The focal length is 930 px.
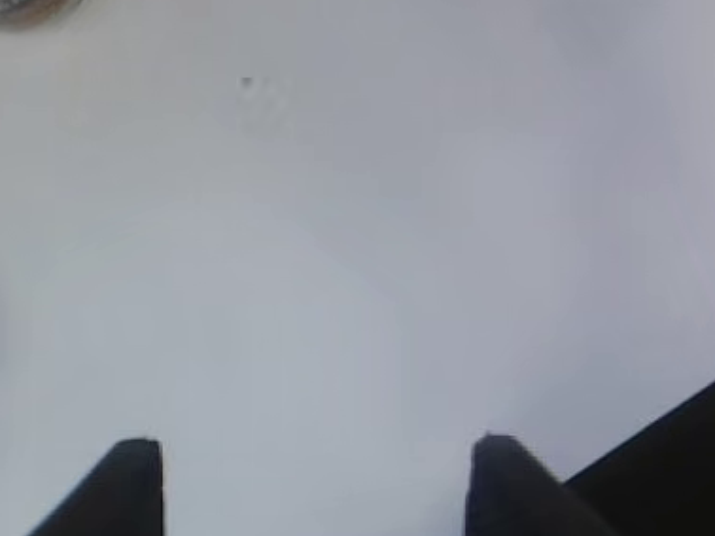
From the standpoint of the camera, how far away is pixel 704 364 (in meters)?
0.36

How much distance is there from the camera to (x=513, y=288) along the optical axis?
0.35 m

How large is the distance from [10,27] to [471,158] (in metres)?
0.17

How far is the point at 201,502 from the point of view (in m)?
0.35

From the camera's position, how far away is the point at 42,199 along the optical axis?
33.9cm

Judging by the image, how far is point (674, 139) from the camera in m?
0.35

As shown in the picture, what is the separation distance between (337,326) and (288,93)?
89 millimetres

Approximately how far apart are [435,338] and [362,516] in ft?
0.24

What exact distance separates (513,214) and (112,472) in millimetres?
265

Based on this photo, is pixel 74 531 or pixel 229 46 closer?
pixel 74 531

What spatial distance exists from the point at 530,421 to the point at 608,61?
13.7cm

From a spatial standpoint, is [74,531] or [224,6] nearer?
[74,531]

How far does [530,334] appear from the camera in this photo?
1.168ft

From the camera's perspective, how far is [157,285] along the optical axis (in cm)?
34.4

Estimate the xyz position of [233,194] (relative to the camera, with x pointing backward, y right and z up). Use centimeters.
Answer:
(-34.4, -4.6, 2.8)

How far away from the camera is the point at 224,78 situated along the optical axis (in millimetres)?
340

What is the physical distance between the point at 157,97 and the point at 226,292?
7.6 cm

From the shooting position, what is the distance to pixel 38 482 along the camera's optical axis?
0.35 m

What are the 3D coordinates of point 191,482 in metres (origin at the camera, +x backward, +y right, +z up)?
(-0.352, -0.063, -0.081)

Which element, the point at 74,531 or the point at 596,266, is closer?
the point at 74,531

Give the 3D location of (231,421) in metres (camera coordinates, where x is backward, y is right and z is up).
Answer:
(-0.351, -0.048, -0.058)
